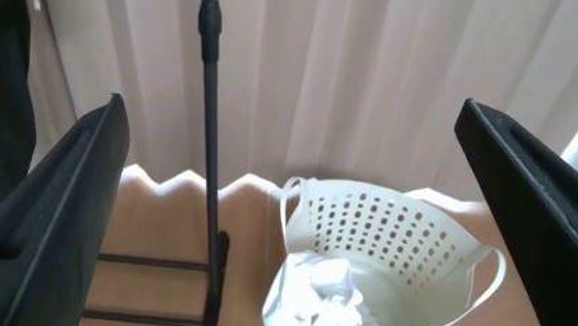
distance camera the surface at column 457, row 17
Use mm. 1065 mm
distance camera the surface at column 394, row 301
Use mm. 1218 mm
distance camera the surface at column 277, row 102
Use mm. 1258 mm
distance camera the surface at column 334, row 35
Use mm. 1105 mm
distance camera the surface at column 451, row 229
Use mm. 1087 mm
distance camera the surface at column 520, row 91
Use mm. 1252 mm
